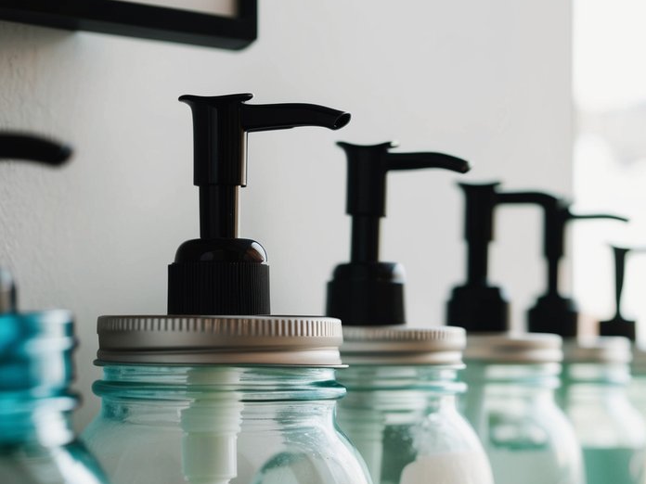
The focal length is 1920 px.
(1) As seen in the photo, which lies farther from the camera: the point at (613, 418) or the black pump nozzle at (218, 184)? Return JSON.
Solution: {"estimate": "point at (613, 418)"}
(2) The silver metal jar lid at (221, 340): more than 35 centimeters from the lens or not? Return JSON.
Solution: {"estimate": true}
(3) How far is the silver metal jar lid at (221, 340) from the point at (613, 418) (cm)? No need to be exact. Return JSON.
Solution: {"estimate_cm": 31}
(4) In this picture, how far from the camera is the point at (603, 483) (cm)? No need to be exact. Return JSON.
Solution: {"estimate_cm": 80}
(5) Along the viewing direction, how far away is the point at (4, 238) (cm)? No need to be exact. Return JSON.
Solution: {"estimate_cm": 59}
